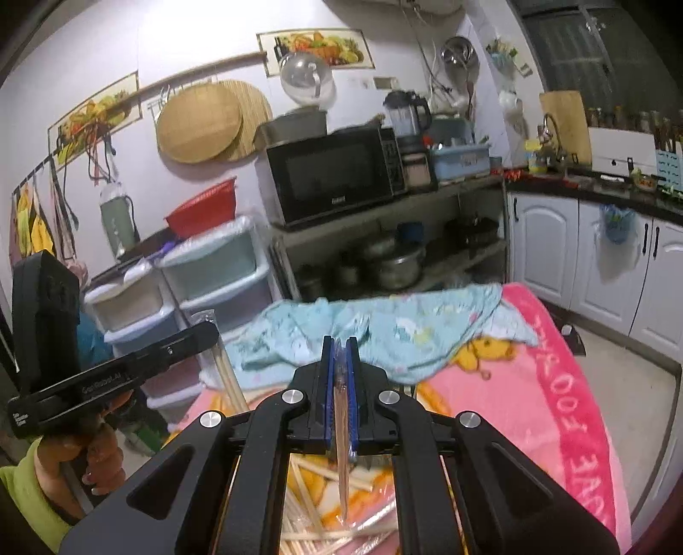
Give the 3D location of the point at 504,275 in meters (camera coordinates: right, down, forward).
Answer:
(0.972, -0.029, 1.325)

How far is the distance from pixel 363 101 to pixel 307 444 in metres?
1.410

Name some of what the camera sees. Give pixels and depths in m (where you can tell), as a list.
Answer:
- microwave (337,174): 0.791 m
- pink cartoon blanket (555,384)

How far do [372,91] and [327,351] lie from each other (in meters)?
1.428

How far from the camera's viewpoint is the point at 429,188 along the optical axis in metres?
0.950

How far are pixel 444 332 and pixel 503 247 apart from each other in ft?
3.382

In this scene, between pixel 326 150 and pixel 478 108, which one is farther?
pixel 478 108

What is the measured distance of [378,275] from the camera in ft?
3.408

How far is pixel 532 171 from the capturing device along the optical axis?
1181 millimetres

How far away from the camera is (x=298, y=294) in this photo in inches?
32.71

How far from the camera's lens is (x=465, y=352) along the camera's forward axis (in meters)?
0.458

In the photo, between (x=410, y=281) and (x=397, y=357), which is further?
(x=410, y=281)

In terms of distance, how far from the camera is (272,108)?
95.5 centimetres

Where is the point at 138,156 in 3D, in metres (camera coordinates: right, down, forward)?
(-0.861, -0.534, 0.782)

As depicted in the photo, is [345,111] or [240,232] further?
[345,111]

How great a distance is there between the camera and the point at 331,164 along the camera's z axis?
77.3 centimetres

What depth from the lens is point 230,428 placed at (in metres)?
0.066

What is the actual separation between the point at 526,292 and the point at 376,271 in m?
0.590
